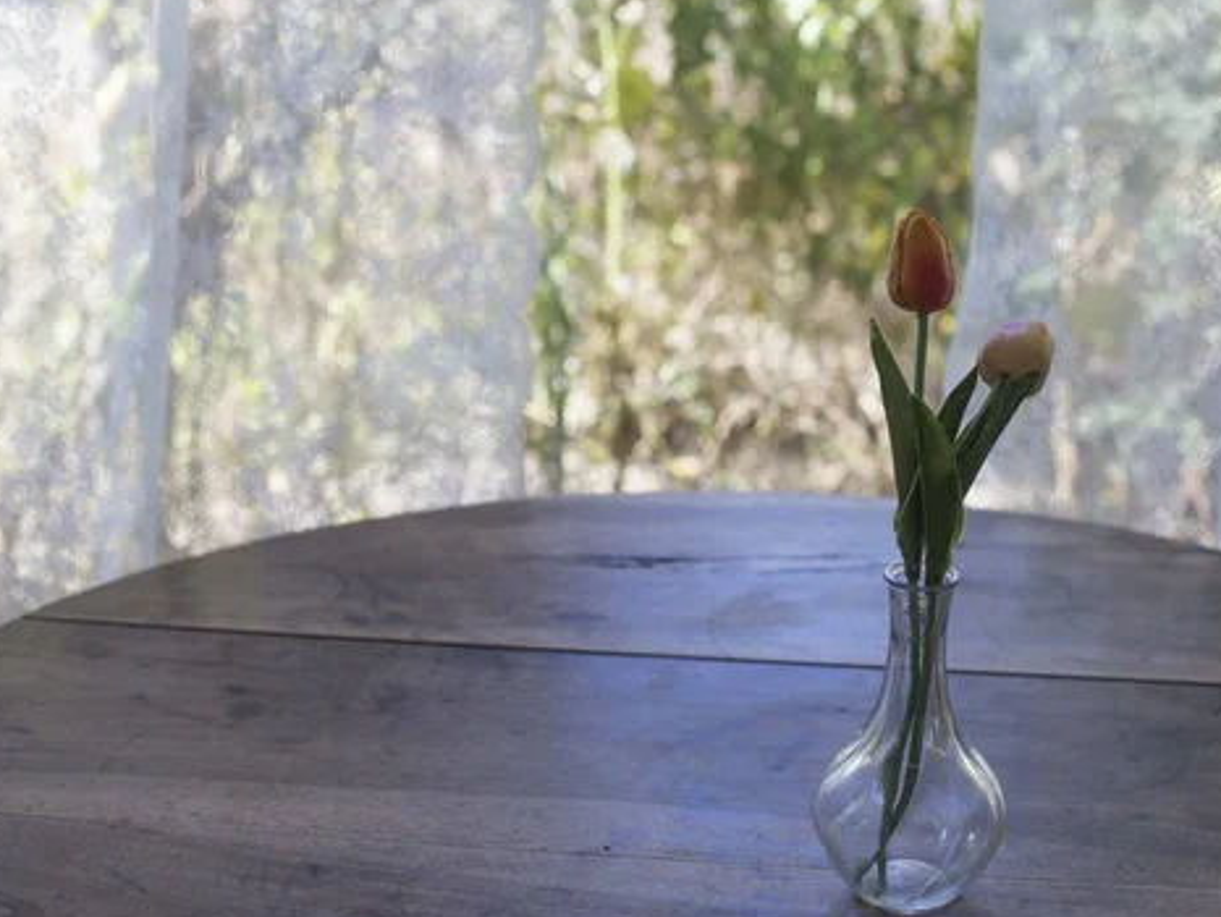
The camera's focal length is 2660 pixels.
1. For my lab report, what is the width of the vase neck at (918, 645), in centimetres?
3.0
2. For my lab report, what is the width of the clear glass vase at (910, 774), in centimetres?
9.0
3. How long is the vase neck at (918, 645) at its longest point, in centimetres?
8.2
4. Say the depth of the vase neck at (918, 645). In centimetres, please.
140.4
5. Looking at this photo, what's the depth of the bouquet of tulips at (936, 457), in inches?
53.3
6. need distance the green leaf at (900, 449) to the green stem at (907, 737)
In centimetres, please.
15.7
